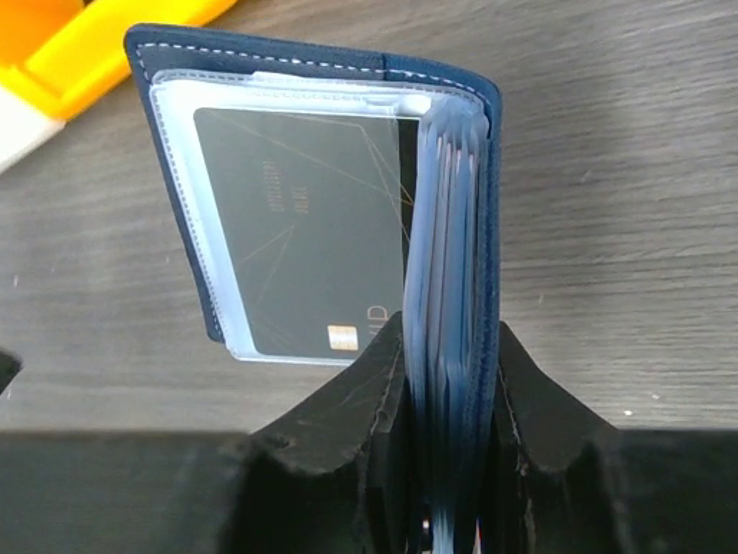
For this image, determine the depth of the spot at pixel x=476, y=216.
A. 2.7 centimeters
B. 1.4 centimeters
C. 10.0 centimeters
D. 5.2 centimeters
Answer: C.
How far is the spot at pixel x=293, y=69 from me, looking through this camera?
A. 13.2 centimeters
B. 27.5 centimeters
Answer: A.
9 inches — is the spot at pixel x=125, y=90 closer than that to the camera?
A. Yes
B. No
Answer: B.
